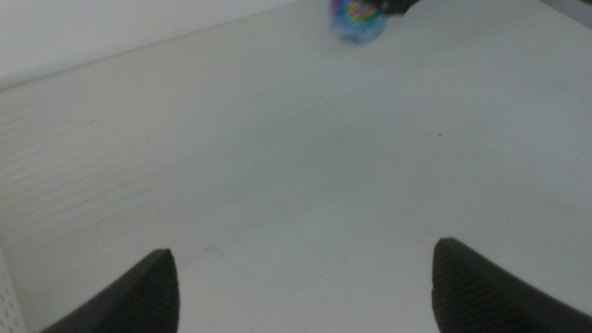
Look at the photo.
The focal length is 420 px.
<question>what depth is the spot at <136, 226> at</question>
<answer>It's 42.1 cm away.</answer>
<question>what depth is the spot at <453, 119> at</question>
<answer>It's 51.2 cm away.</answer>
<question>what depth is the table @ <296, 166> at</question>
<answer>It's 47.0 cm away.</answer>
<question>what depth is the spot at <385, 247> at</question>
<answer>It's 40.1 cm away.</answer>
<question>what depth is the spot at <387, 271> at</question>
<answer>It's 38.5 cm away.</answer>
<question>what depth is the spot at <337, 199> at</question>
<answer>It's 43.9 cm away.</answer>
